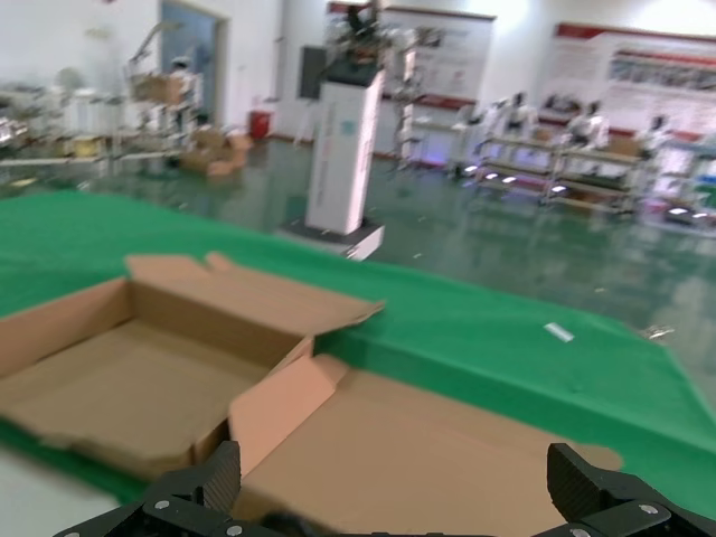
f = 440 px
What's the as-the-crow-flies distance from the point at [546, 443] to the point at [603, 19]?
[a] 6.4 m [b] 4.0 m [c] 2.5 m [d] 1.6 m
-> a
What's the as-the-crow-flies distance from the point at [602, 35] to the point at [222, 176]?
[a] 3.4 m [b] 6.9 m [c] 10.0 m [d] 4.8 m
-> d
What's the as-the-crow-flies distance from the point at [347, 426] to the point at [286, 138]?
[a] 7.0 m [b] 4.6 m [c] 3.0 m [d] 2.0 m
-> a
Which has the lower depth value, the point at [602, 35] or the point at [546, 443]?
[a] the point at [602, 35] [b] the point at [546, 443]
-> b
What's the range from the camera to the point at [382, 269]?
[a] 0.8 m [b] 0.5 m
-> a
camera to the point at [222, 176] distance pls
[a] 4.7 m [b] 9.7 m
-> a
